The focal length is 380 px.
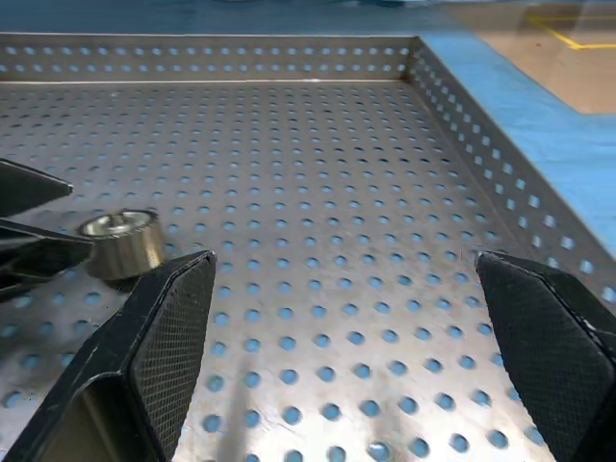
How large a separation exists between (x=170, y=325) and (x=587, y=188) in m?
0.294

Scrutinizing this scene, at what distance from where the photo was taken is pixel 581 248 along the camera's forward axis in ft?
0.578

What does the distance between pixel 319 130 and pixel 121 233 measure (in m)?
0.178

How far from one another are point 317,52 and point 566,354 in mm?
350

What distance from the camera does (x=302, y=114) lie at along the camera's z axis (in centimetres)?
31.7

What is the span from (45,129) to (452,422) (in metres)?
0.323

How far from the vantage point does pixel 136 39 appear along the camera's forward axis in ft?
1.078

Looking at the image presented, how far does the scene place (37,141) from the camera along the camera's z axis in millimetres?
269

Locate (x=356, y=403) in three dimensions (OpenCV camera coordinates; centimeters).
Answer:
(2.2, 6.8, 14.6)

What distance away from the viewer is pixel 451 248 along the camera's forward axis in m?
0.207

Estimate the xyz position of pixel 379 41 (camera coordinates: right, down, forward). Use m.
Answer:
(0.076, -0.179, 0.356)

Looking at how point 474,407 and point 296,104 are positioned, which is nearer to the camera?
point 474,407

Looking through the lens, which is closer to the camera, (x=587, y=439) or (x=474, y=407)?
(x=587, y=439)

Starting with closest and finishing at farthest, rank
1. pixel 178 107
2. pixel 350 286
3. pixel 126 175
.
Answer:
pixel 350 286 → pixel 126 175 → pixel 178 107

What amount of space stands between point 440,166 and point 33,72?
1.168ft

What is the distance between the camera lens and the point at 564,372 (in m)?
0.066

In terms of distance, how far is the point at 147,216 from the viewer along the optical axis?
0.610 ft

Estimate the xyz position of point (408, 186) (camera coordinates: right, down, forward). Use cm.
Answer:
(7.1, -2.9, 24.7)

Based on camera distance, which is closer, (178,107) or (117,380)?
(117,380)

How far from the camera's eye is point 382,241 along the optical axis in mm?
211

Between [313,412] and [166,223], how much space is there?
5.12 inches

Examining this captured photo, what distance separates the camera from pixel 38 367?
153 millimetres

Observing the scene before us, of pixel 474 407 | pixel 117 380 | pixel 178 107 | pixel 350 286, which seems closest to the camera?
pixel 117 380
